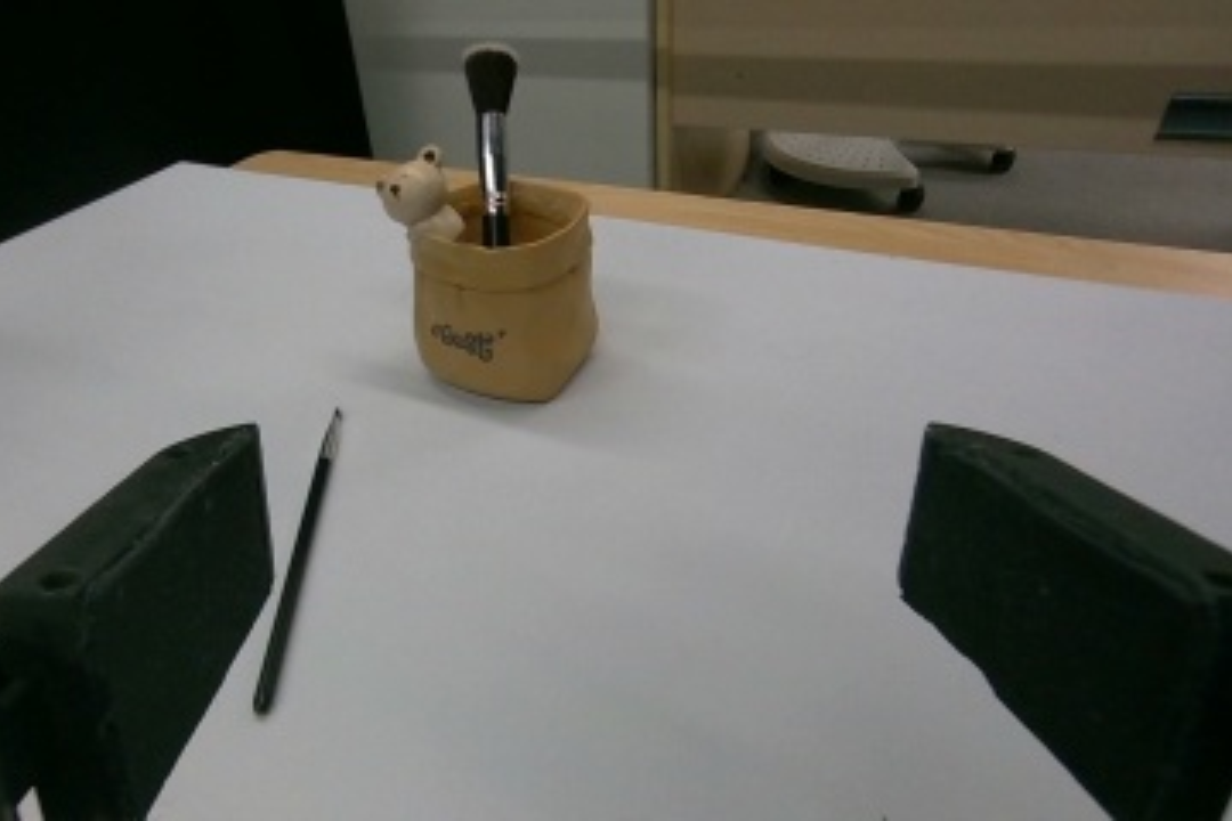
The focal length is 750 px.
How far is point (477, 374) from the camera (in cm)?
32.4
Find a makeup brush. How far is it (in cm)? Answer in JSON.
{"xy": [491, 63], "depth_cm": 32.4}
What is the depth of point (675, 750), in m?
0.201
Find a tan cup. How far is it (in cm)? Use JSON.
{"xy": [508, 323], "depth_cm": 30.4}
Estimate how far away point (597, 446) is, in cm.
30.4
